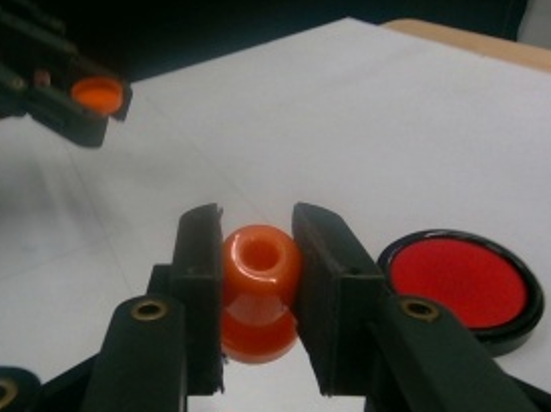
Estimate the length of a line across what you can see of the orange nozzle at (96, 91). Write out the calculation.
True span: about 2.8 cm
Endpoints: (77, 81), (122, 104)
Apparent span = sqrt((122 - 77)^2 + (104 - 81)^2) = 51 px
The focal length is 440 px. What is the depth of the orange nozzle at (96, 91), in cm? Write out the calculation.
Depth = focal length * true span / apparent span = 440 * 2.8 / 51 = 24.2 cm
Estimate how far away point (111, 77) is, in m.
0.242
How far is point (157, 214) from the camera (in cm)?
29.2
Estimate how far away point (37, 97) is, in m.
0.220
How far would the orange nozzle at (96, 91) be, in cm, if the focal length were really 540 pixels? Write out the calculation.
Depth = focal length * true span / apparent span = 540 * 2.8 / 51 = 29.6 cm
